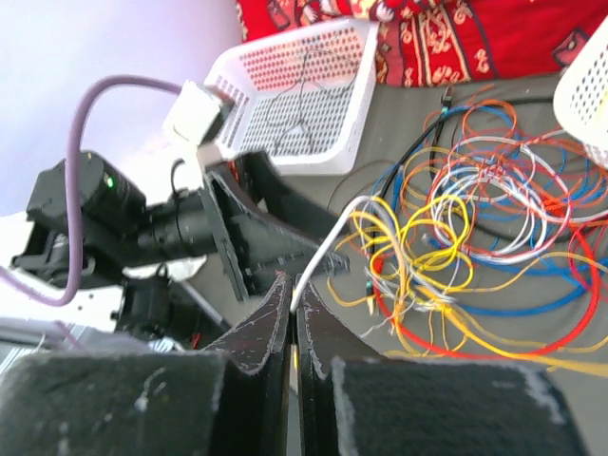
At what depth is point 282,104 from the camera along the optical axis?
2.411 ft

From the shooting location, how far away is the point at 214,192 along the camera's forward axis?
25.9cm

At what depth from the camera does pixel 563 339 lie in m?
0.372

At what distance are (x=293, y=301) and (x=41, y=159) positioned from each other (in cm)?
71.6

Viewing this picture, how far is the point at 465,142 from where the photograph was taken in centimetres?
50.8

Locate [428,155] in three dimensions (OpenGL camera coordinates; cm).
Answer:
(17.9, 10.8, -53.1)

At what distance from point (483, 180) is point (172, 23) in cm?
62.8

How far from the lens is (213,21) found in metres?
0.755

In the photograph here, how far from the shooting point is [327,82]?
685 mm

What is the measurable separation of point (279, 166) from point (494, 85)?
1.087 feet

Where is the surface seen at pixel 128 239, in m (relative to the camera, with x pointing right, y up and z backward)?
(-0.148, -0.007, -0.314)

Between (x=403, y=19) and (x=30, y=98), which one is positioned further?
(x=30, y=98)

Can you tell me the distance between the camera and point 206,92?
0.281 meters

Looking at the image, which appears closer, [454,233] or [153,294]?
[454,233]

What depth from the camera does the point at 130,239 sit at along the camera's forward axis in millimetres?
315

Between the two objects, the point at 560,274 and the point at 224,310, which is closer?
the point at 560,274

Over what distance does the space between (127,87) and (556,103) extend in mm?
684

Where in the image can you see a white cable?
(323,249)
